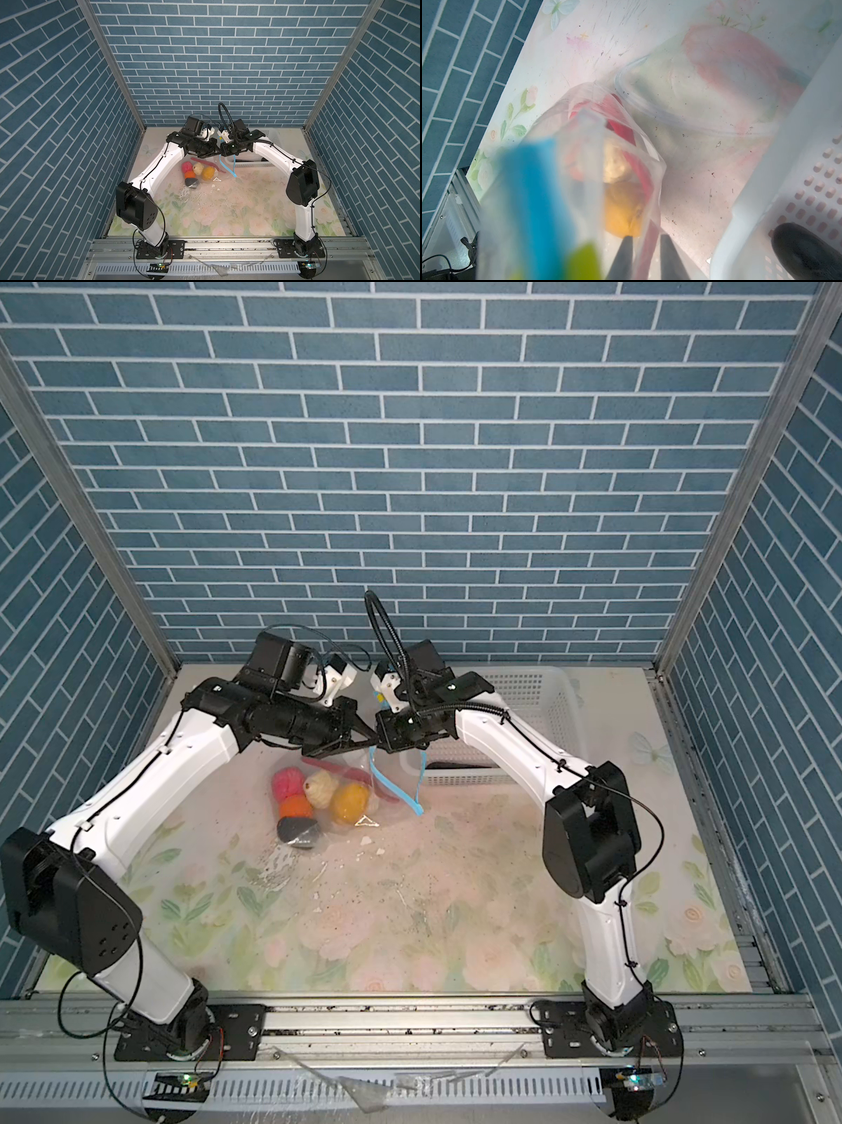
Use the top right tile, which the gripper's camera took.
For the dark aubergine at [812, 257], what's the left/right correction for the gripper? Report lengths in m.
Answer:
0.148 m right
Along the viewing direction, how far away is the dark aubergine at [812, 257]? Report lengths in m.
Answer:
0.158 m
